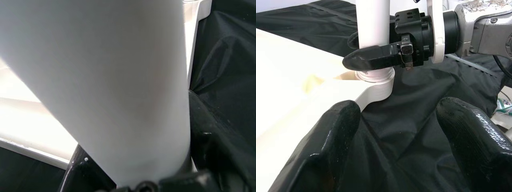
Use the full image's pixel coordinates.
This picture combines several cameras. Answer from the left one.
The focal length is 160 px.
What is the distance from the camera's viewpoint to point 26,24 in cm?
4.5

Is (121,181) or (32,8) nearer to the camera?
(32,8)

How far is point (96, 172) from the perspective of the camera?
6.5 cm

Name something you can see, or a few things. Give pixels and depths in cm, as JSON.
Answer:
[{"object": "leg", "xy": [104, 80], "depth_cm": 5.6}]

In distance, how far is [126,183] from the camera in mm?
66

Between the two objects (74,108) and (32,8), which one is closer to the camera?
(32,8)

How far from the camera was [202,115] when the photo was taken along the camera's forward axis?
0.065 metres

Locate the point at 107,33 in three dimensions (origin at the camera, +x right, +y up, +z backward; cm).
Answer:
(-0.6, 1.8, -4.8)

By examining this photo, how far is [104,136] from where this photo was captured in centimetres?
6.7

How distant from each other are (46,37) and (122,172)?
5.5 centimetres

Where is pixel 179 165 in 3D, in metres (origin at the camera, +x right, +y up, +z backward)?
(0.020, -0.029, -0.064)

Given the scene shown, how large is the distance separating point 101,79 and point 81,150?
34mm

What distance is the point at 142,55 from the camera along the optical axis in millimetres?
54

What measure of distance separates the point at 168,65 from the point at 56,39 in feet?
0.128

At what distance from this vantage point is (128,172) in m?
0.064

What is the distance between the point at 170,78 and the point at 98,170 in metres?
0.047

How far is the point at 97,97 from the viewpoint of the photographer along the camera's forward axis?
5.9cm
